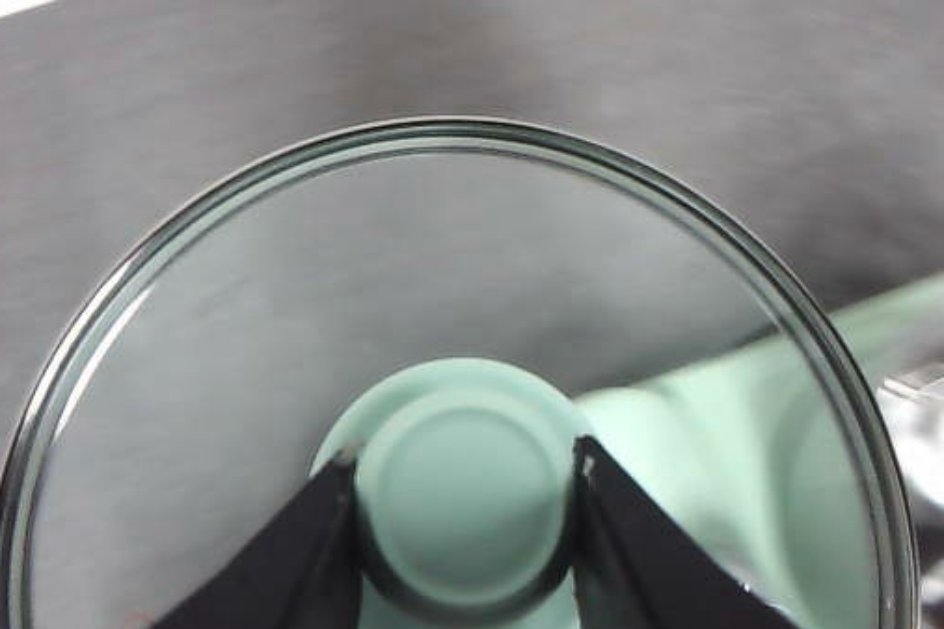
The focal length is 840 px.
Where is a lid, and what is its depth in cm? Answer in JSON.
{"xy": [604, 300], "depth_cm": 40.9}
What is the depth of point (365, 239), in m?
0.434
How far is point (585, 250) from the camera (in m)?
0.419
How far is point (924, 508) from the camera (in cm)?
24.6
